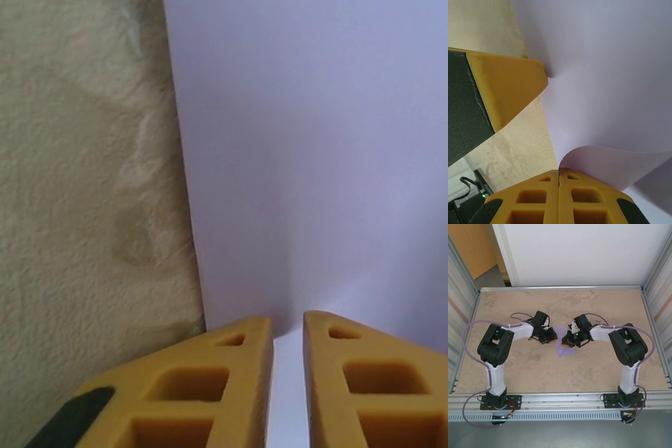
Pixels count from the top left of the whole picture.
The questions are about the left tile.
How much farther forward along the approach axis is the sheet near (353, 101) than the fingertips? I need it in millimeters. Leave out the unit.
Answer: 14
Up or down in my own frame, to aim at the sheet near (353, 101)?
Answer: up
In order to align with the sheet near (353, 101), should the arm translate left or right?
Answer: right
